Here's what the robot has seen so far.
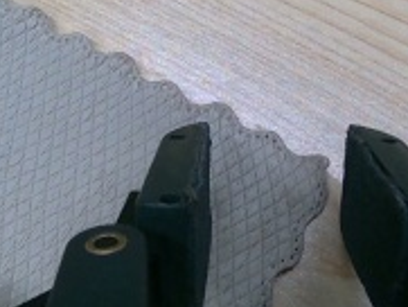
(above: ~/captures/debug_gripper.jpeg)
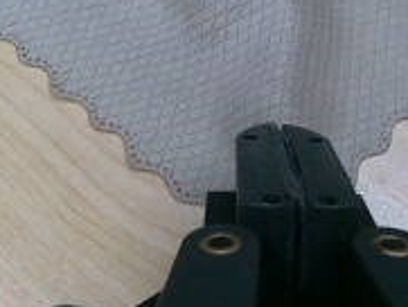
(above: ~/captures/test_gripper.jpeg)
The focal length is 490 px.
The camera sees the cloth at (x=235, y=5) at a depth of 14 cm.
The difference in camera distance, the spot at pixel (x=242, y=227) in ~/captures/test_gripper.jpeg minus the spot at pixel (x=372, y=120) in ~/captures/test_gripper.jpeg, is -4 cm.
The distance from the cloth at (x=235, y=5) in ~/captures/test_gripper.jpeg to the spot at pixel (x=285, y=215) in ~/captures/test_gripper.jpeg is 8 cm.
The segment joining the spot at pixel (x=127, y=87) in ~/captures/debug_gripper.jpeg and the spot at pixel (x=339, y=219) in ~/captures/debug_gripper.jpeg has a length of 6 cm.
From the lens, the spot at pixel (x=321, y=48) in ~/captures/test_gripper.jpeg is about 13 cm away.
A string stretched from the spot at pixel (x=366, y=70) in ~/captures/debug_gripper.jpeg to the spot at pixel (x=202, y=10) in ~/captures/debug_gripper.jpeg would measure 5 cm.
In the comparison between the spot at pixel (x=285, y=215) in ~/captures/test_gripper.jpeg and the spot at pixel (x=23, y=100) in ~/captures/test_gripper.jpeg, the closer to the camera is the spot at pixel (x=285, y=215) in ~/captures/test_gripper.jpeg.
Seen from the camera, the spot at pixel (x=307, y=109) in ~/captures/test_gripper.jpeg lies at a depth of 12 cm.
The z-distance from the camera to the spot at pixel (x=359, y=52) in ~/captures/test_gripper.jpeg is 13 cm.
